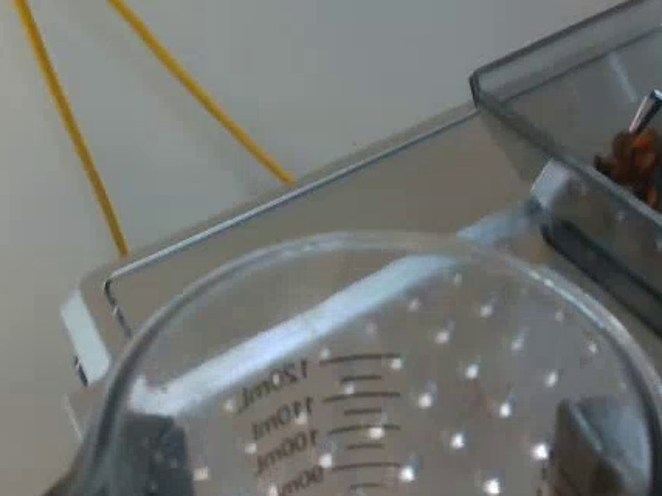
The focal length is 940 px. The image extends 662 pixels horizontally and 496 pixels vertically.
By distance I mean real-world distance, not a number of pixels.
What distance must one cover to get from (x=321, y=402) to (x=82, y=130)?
0.93m

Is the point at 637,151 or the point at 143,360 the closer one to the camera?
the point at 143,360

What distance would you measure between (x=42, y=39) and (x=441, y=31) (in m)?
0.47

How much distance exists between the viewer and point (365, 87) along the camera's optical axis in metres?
1.13

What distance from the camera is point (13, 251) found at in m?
1.03

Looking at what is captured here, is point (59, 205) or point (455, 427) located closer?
point (455, 427)

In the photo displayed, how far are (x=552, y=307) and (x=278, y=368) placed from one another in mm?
33

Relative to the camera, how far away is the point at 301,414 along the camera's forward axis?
116 mm

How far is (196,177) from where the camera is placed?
3.571 feet

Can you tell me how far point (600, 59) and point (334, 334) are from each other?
223 millimetres

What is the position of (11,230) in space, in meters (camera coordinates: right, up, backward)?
(-0.343, 0.019, -1.020)

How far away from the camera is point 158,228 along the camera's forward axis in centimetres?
110.3

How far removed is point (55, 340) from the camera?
1.12 m

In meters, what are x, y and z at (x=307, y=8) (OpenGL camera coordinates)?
(-0.025, 0.262, -1.037)

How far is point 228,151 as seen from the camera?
1.09 metres

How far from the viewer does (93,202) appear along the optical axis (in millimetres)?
1046

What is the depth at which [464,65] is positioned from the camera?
118.3 cm

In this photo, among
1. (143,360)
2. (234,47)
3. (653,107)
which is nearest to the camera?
(143,360)

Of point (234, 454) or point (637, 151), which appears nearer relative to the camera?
point (234, 454)

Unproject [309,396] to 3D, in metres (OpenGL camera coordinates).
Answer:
(-0.003, -0.018, -0.115)

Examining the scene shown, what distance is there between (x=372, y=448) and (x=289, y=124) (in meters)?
1.00

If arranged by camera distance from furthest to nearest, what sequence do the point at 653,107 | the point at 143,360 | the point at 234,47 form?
the point at 234,47, the point at 653,107, the point at 143,360

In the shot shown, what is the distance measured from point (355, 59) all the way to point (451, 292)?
1016 mm
